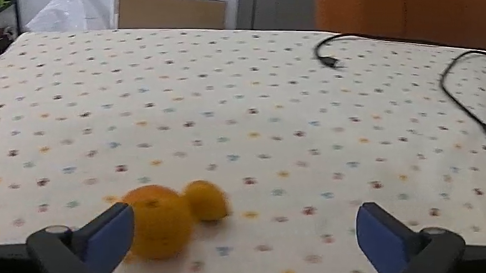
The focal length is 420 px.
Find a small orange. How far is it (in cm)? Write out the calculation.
Pixel: (207, 200)
Edges: (196, 180), (218, 220)
Apparent size = √((218 − 196)² + (220 − 180)²) = 46 px
Real size ≈ 2.7 cm
Depth = focal length × real size / apparent size = 420 × 2.7 / 46 = 24.7 cm
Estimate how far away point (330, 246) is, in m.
0.23
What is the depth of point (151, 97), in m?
0.36
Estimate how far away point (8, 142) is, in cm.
28.2
